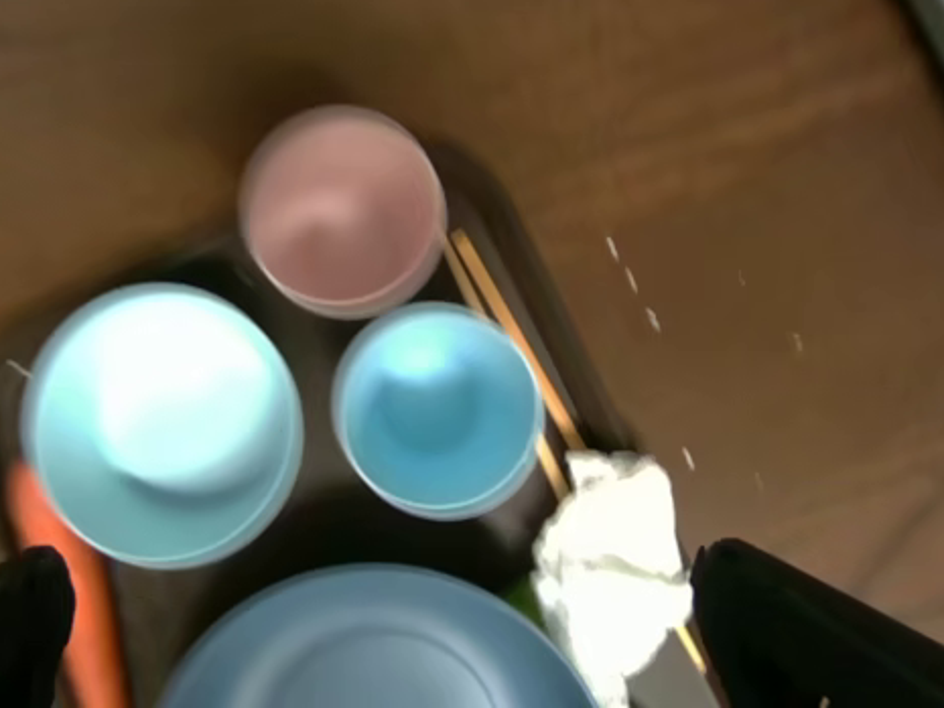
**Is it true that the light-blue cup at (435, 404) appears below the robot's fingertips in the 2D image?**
no

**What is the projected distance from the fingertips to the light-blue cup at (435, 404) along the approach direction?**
17.9 centimeters

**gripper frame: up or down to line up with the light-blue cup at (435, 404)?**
down

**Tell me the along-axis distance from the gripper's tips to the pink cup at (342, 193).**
19.4 centimeters

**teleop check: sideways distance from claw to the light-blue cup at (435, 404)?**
2.3 centimeters to the right

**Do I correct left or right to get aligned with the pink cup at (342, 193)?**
left

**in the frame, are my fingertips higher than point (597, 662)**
yes

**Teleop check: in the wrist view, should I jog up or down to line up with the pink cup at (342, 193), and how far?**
1.0 centimeters up

